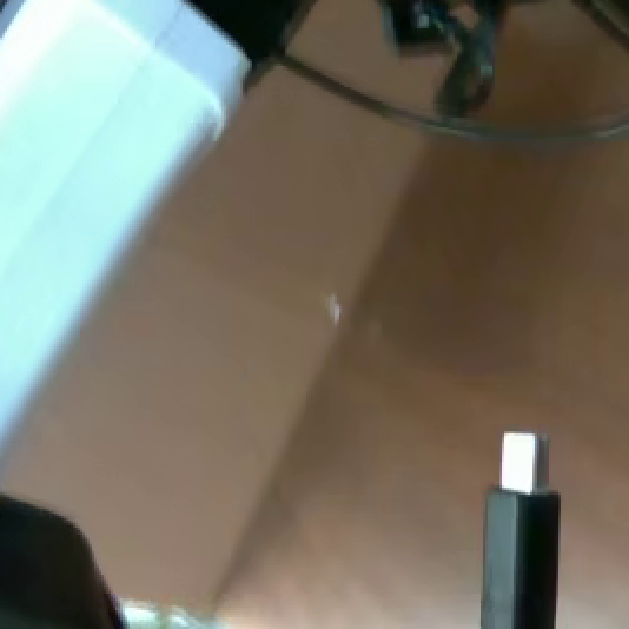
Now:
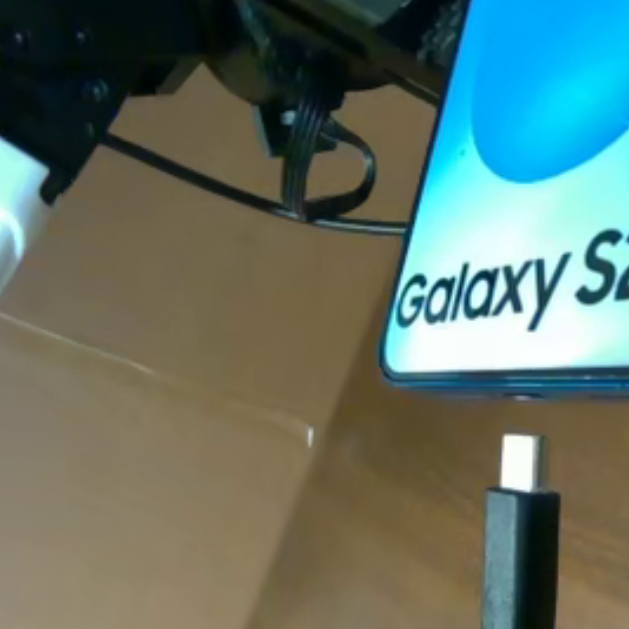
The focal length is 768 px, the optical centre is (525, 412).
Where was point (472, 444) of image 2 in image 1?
[514, 333]
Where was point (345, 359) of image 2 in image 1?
[372, 241]
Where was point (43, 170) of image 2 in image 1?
[246, 61]
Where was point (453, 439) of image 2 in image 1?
[492, 327]
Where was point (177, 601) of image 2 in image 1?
[200, 462]
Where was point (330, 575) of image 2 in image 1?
[355, 448]
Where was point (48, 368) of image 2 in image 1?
hidden
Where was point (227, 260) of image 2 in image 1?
[260, 123]
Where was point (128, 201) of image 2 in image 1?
hidden
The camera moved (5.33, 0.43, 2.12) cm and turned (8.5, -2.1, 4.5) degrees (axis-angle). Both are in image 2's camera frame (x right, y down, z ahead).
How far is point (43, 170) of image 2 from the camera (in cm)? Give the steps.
In image 1: (246, 61)
Lens distortion: too large to triangulate
Depth ≈ 20.2 cm
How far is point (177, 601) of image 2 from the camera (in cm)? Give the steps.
In image 1: (200, 462)
Lens distortion: small
With the camera's turn undone = (200, 462) rotated by (-8.5, 2.1, -4.5) degrees = (235, 601)
Disparity in x = 235 − 177 = 58 px
Pixels from centre = 235 − 525 = -290 px
Depth = (focal length × move right − pixels from centre × move ahead) ÷ disparity = (768 × 5.33 − (-290) × 2.12) ÷ 58 = (4093.44 − (-614.8)) ÷ 58 = 4708.24 ÷ 58 = 81.2 cm
